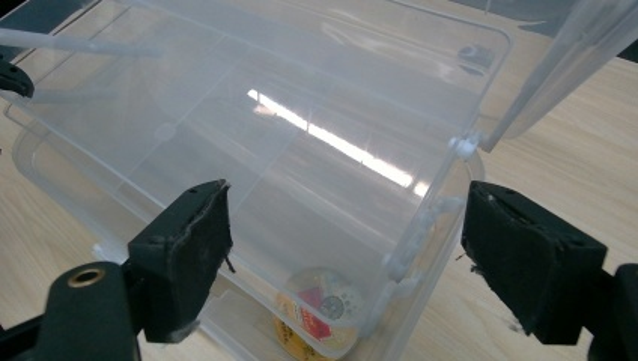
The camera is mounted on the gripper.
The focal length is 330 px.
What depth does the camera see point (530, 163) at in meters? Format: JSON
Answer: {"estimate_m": 0.316}
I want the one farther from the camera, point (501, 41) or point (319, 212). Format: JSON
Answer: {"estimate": "point (501, 41)"}
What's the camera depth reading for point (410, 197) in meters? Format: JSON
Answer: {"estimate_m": 0.311}
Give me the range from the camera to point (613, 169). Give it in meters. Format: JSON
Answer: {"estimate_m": 0.306}
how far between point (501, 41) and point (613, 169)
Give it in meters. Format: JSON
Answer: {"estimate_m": 0.186}
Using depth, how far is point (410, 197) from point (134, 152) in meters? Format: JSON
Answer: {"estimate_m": 0.297}
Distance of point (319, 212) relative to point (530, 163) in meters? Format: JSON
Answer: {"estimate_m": 0.210}
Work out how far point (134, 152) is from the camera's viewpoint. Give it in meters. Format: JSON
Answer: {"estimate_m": 0.358}
